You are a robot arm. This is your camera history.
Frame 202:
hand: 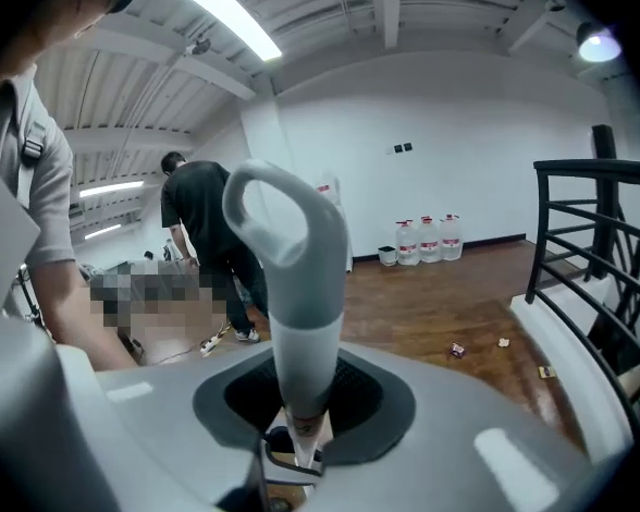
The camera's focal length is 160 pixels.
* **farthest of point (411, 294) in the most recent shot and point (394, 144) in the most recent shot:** Point (394, 144) in the most recent shot.
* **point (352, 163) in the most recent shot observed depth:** 195 cm.
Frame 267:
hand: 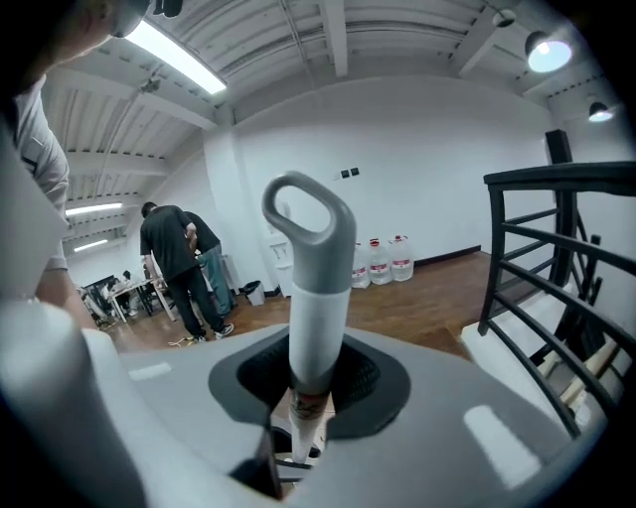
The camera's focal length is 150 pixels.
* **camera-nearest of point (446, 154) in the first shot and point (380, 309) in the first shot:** Point (380, 309) in the first shot.
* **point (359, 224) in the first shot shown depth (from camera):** 218 cm.
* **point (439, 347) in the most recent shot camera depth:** 71 cm.
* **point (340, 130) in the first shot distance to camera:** 183 cm.
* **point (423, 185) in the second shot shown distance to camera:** 156 cm.
